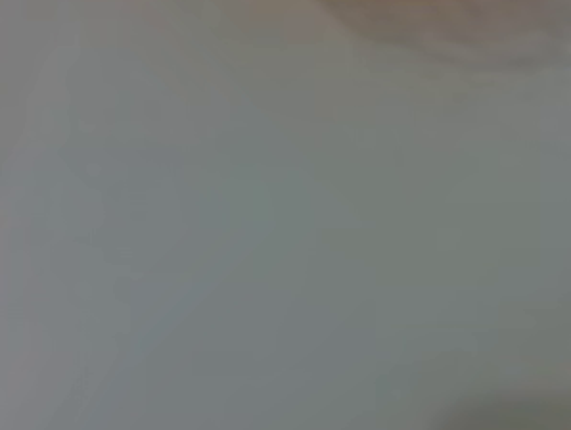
**From this vantage point, how far off is the point at (299, 361), in cm?**
23.6

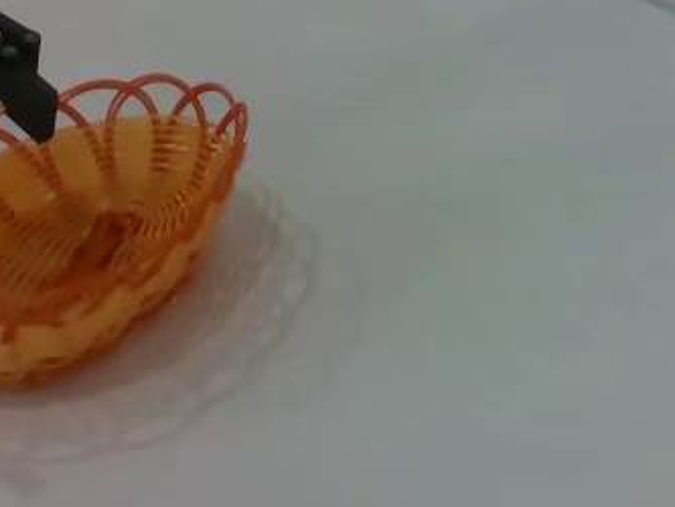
**From this vantage point, how far off is the point at (550, 71), in cm?**
61.1

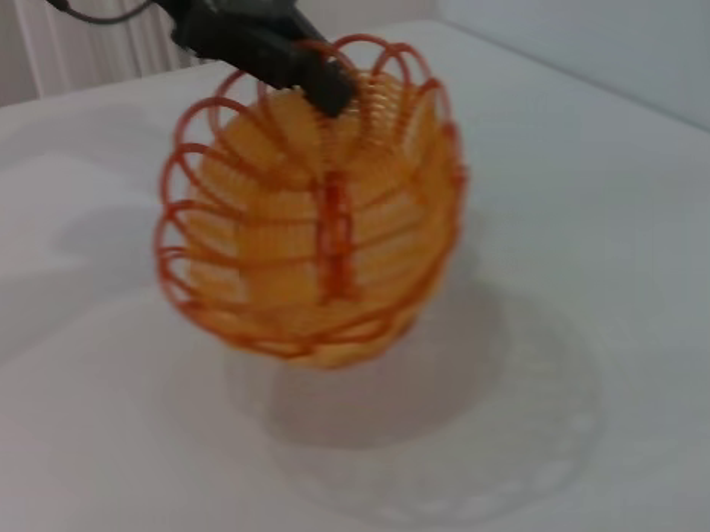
**From this vantage point, how far off is the point at (0, 262), in cm?**
51.8

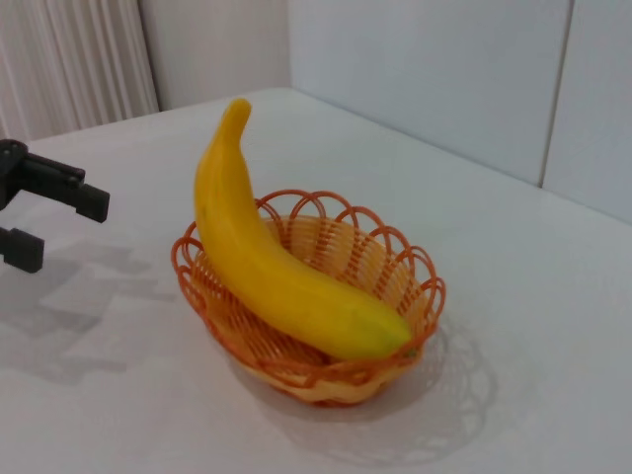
**From this vantage point, how far off is the point at (517, 191), in cm?**
49.7

